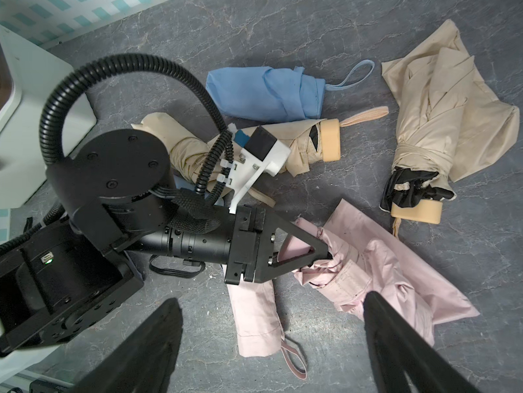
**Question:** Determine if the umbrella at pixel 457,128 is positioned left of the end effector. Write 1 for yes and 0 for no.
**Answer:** 0

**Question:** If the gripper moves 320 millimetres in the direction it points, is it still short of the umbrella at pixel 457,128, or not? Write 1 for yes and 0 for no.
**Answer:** 0

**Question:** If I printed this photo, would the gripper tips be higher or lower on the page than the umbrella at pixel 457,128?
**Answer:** lower

